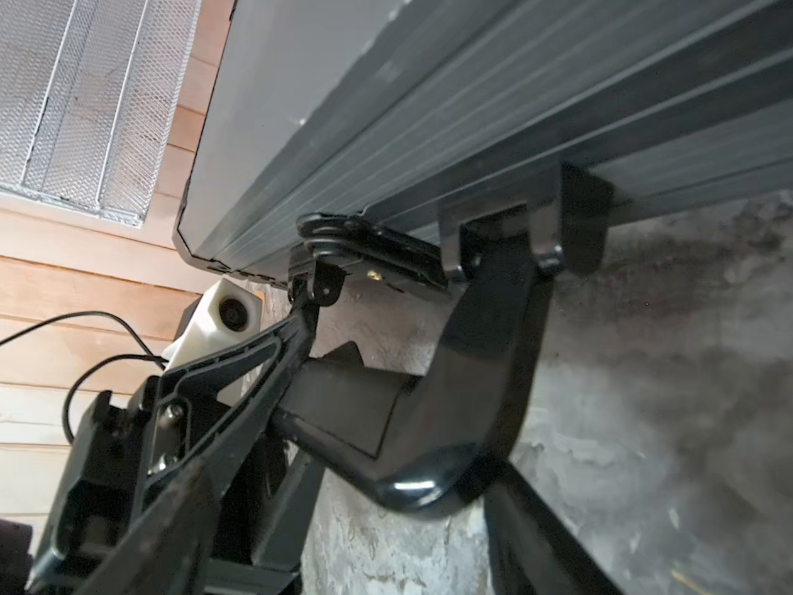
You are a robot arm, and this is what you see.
Lining my fingers up with the latch at x=361, y=250 takes a sideways move of 0.2 cm right.
The approach-axis offset between the TCP and the latch at x=361, y=250 is 4.9 cm.
